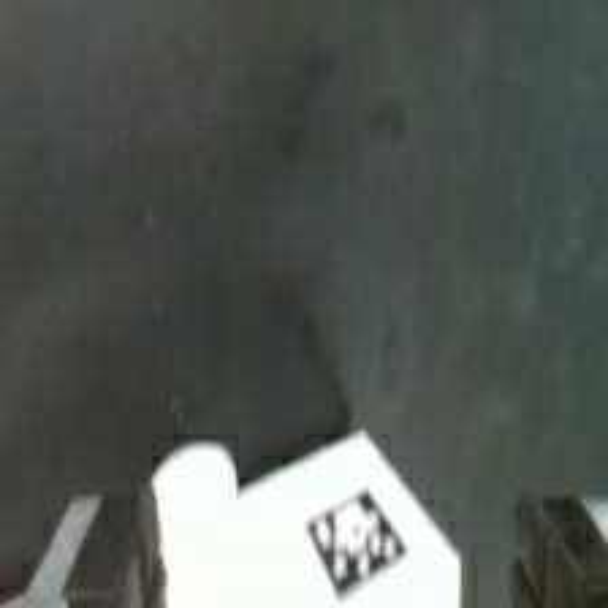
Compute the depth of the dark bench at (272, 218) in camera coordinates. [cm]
12.4 cm

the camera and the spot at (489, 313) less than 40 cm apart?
yes

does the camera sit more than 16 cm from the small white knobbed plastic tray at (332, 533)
no

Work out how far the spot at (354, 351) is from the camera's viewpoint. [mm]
140 mm

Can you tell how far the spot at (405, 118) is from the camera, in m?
0.138 m

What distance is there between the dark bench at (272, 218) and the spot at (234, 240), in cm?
1.2 cm

